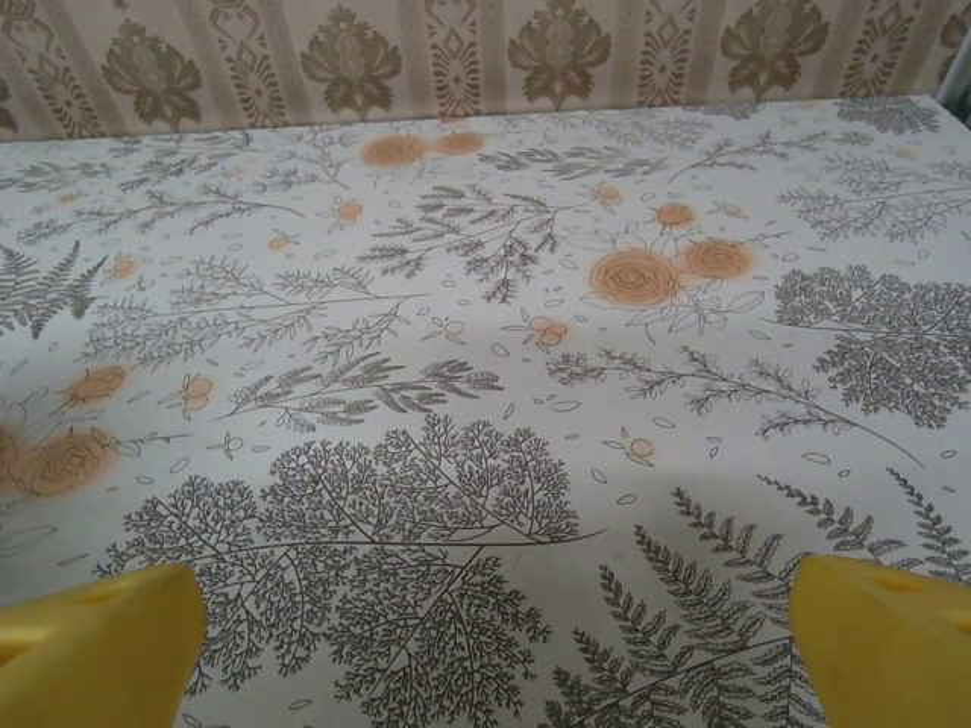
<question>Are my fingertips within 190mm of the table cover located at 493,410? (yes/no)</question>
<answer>Yes</answer>
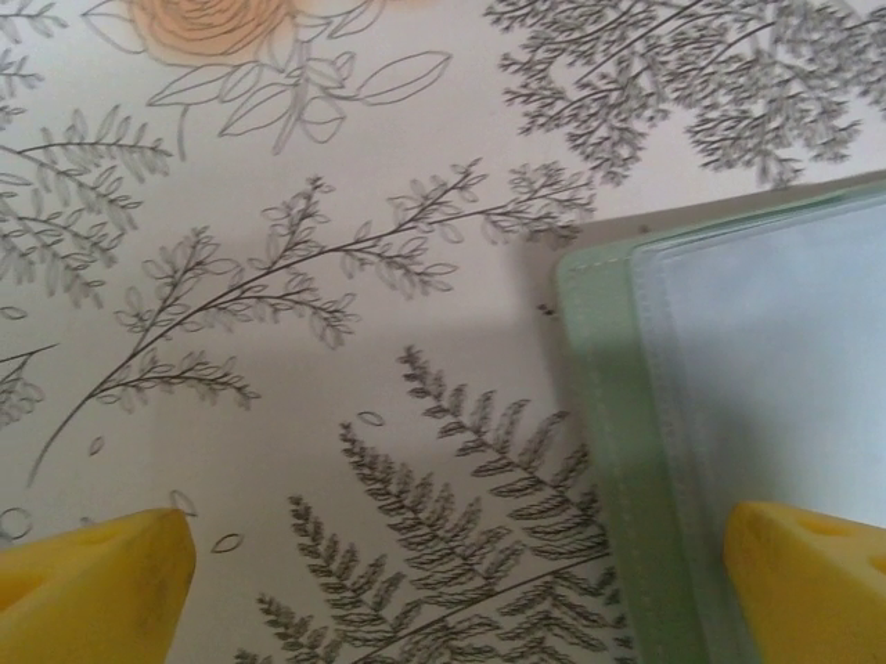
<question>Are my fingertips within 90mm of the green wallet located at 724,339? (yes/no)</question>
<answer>Yes</answer>
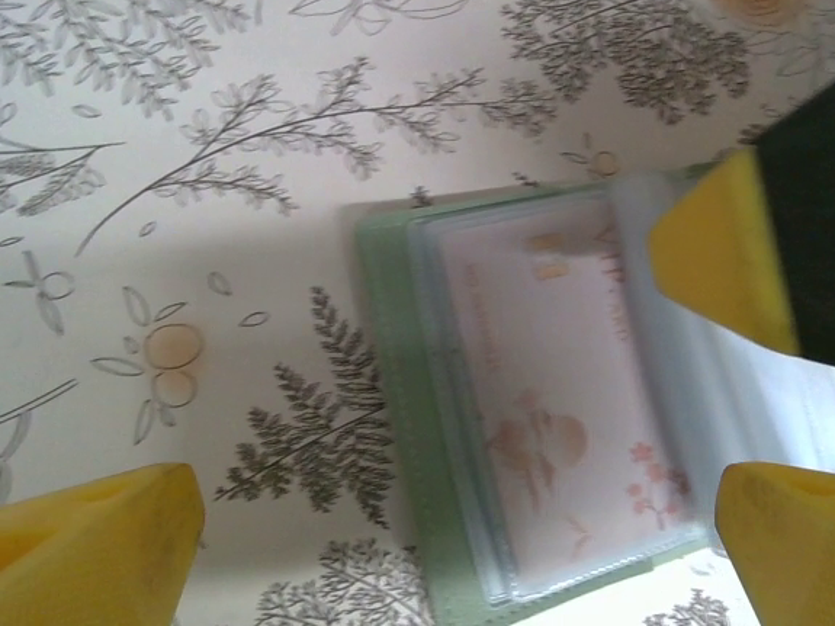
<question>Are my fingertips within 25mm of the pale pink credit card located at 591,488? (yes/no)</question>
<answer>No</answer>
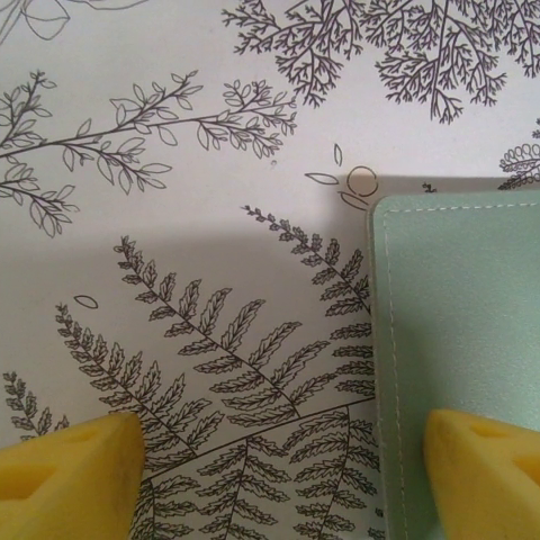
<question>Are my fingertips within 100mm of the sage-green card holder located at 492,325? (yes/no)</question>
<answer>Yes</answer>
